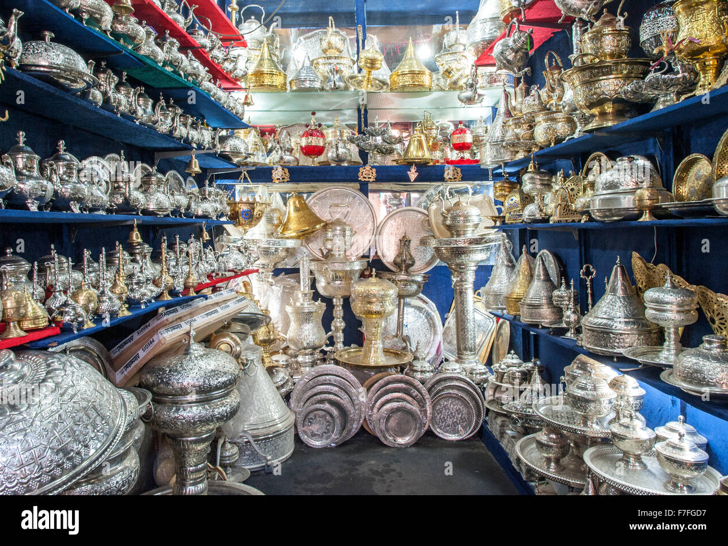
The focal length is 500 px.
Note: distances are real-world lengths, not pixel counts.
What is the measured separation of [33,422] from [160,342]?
928 mm

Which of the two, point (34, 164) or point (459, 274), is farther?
point (459, 274)

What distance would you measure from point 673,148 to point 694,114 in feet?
0.86

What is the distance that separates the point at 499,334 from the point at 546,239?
1001 millimetres

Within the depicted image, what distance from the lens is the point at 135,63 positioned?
2.34 m

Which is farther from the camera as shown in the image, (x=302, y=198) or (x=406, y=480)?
(x=302, y=198)

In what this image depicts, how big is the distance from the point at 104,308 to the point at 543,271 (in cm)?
228

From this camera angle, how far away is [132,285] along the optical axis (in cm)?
231

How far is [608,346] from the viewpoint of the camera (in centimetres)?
206

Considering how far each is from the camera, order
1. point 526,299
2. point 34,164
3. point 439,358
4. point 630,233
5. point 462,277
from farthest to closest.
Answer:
point 439,358
point 462,277
point 526,299
point 630,233
point 34,164

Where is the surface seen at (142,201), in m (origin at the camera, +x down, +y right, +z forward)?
(-0.33, -1.03, 2.31)

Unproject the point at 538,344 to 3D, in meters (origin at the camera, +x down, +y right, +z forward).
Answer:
(0.51, 1.24, 3.52)

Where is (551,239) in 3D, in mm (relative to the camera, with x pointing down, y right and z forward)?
(-221, 1244, 3286)

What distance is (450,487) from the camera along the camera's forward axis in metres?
2.68

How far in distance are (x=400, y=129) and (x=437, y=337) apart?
1995mm

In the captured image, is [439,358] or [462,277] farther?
[439,358]

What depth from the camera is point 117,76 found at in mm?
2425

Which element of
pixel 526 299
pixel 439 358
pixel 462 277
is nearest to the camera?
pixel 526 299

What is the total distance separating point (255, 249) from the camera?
3.79 meters

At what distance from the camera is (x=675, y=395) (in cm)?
159

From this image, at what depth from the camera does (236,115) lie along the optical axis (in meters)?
3.47

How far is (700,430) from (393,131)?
317 cm
